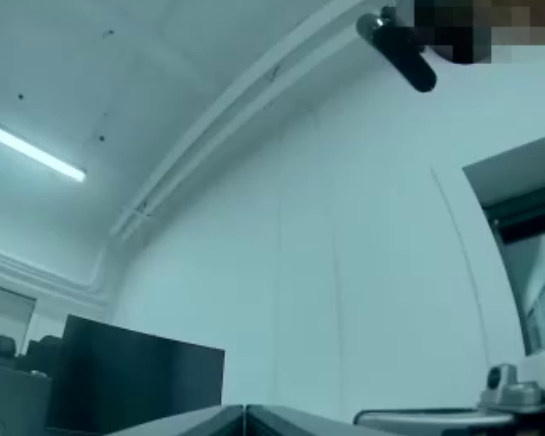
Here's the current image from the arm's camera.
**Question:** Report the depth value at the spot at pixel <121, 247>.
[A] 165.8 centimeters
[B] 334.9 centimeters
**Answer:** [B]

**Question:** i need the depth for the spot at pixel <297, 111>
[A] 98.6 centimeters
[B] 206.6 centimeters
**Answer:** [B]

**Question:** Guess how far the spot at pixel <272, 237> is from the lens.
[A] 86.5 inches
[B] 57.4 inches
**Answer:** [B]

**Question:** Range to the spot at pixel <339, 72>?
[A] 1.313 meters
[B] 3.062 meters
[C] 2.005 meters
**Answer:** [C]

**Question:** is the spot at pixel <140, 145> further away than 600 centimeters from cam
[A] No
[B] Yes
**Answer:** [A]

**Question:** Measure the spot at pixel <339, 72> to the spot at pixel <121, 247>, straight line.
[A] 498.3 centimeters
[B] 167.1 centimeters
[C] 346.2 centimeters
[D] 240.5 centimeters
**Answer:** [C]

